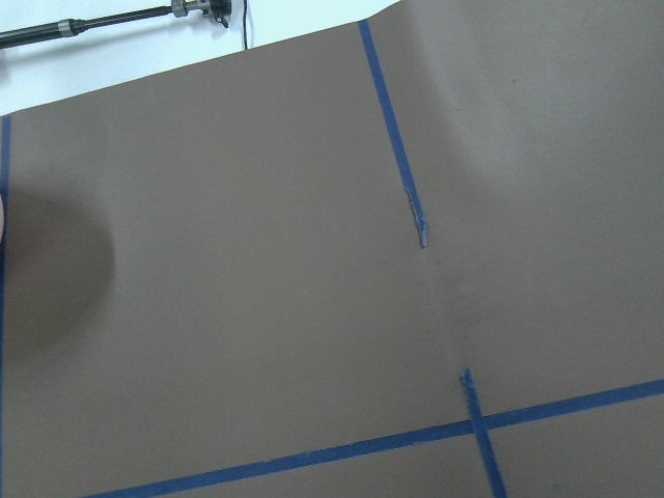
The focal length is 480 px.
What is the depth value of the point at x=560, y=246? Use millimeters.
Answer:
Around 395 mm.
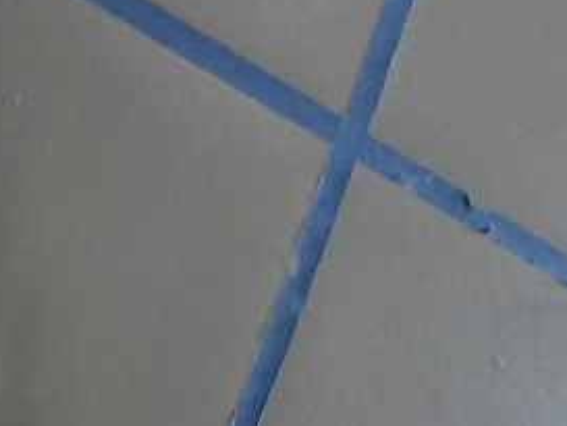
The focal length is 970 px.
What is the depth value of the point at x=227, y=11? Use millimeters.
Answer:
Around 295 mm.
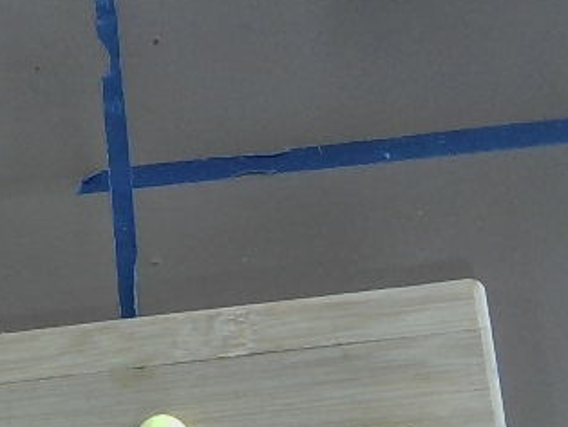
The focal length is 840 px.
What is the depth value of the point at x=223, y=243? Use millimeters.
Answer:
Around 353 mm.
